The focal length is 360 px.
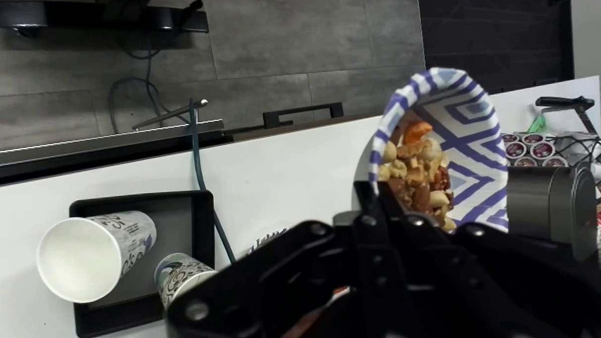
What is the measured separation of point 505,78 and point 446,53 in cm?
70.8

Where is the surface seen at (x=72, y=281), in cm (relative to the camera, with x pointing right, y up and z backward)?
(-24.3, -12.0, -39.1)

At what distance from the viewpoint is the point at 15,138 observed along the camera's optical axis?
1123 millimetres

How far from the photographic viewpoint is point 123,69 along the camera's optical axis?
128.1cm

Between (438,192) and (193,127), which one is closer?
(438,192)

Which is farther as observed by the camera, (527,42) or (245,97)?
(527,42)

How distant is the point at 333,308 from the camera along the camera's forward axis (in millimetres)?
90

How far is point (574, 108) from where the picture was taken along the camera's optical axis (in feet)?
4.018

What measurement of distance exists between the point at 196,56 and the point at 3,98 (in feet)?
2.047

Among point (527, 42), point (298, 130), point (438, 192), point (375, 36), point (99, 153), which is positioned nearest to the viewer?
point (438, 192)

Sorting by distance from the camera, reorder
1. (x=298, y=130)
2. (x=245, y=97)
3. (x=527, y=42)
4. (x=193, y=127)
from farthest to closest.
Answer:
(x=527, y=42), (x=245, y=97), (x=298, y=130), (x=193, y=127)

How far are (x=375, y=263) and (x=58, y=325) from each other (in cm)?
52.2

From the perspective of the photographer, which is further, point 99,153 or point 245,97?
point 245,97

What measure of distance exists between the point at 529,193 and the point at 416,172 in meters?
0.610

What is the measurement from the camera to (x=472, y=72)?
237.9 cm

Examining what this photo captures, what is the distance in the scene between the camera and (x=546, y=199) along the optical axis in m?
0.653

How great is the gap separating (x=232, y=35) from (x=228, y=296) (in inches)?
61.03

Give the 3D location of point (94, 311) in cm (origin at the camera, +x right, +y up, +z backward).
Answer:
(-26.7, -18.5, -47.5)

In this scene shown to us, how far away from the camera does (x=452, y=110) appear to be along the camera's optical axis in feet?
0.653

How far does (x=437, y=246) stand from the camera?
10.4 cm

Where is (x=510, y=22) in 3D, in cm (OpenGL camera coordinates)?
(151.7, 106.1, -261.1)

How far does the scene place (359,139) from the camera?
2.487 ft

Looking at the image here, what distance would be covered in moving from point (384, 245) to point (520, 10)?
10.717 feet
